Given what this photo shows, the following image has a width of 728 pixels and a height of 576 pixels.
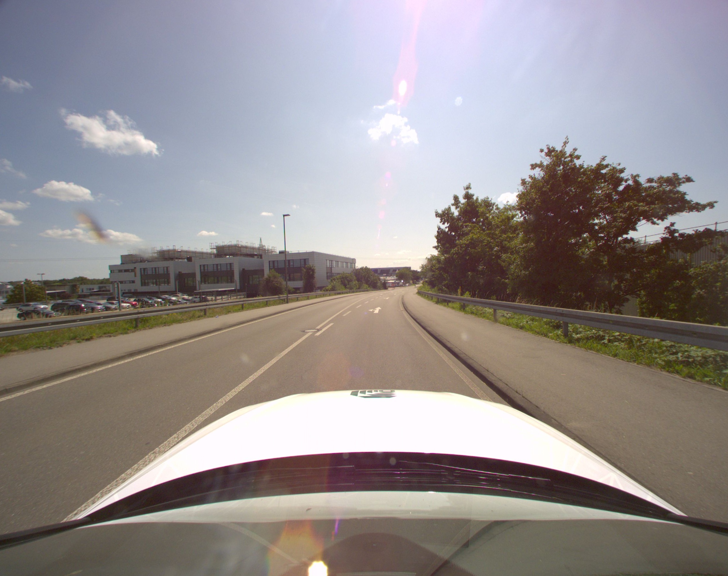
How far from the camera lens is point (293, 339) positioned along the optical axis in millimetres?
8003

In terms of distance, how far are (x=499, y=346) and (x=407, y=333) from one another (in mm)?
3053

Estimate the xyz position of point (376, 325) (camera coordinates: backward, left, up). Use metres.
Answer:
(-10.72, -0.31, -1.52)

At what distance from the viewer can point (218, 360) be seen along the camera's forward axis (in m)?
5.75

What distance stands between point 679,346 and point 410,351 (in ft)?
15.3

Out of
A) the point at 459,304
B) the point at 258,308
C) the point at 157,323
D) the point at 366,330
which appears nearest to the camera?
the point at 366,330

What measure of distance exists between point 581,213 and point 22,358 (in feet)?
53.0

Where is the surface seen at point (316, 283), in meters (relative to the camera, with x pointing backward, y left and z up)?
(-44.89, 8.75, 0.43)

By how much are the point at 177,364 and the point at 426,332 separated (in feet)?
22.3

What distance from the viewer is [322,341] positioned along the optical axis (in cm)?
764

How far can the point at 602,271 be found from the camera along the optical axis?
9.84 m

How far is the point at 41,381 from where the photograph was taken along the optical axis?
4.44 metres

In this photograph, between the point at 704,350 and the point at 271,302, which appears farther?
the point at 271,302

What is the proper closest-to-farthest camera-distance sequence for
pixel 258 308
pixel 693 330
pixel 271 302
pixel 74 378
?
pixel 693 330 → pixel 74 378 → pixel 258 308 → pixel 271 302

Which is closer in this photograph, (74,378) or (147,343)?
(74,378)

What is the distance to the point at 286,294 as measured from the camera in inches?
1143

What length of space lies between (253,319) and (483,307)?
10.9 metres

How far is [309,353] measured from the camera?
251 inches

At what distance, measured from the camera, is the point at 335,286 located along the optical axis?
2106 inches

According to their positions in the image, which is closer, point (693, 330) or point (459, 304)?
point (693, 330)

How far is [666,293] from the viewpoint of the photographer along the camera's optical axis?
840 centimetres

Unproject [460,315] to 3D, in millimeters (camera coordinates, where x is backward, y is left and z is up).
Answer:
(-12031, -4046, -1290)

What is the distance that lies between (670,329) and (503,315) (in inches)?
249
